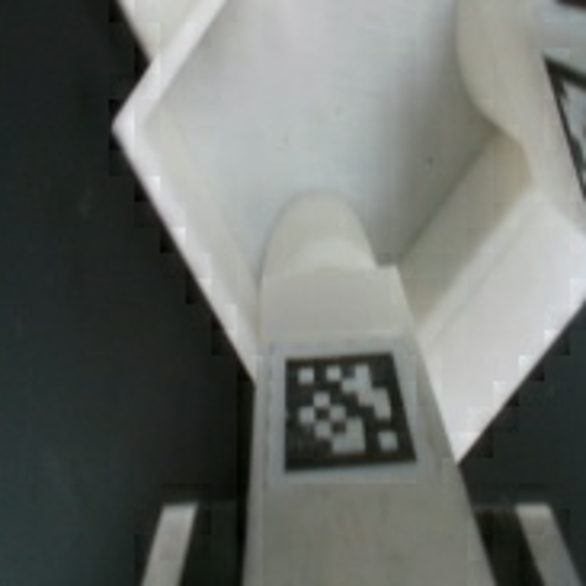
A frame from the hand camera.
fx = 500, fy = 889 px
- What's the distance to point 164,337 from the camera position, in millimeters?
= 151
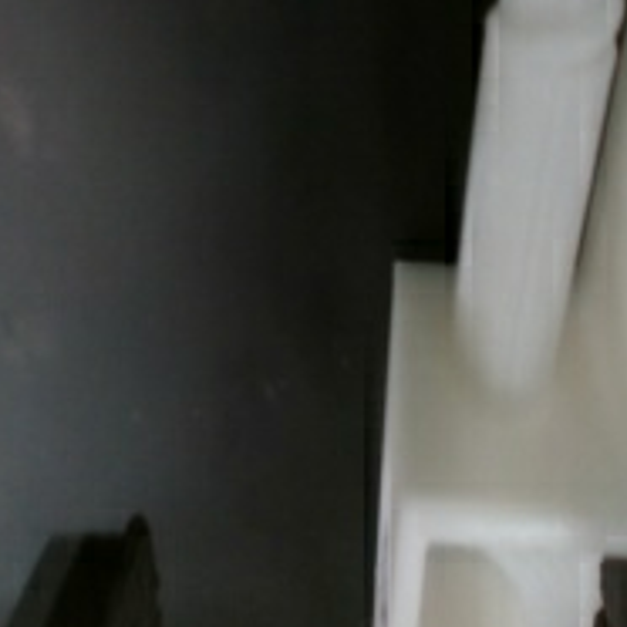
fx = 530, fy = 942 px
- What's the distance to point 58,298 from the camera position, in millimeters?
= 100
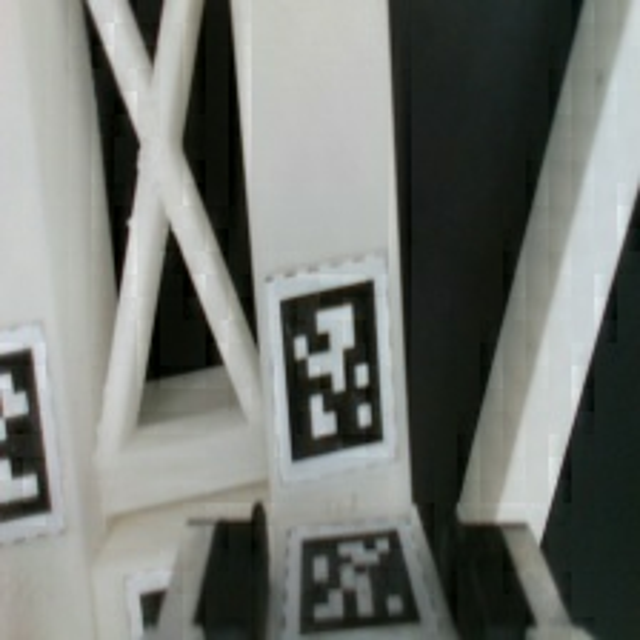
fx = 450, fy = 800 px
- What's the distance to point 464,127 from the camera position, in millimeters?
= 184
